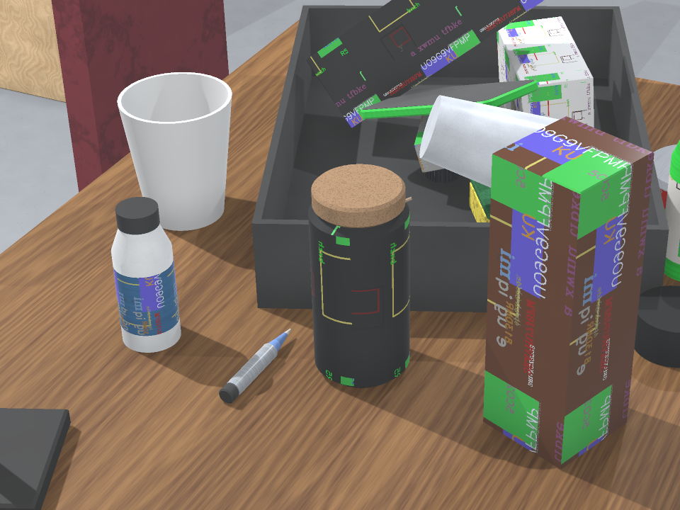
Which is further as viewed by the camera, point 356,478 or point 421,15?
point 421,15

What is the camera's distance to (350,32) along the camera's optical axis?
4.139 feet

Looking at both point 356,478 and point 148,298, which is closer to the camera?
point 356,478

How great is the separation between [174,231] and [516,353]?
0.377 meters

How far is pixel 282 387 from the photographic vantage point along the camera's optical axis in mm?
1021

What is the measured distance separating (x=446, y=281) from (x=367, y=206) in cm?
16.0

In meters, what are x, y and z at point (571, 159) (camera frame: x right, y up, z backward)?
(0.137, 0.057, -0.862)

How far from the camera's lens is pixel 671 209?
43.20 inches

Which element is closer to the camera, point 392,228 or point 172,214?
point 392,228

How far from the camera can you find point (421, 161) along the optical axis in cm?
120.9

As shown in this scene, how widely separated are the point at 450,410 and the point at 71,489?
0.258 meters

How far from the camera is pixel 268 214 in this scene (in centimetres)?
111.2

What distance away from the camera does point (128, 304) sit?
1.041m

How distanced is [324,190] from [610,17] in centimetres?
52.8

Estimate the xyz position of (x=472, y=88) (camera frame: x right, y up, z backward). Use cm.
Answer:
(11.0, 13.8, -121.2)

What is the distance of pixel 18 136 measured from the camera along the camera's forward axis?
121.57 inches

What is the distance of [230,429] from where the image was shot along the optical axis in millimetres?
984
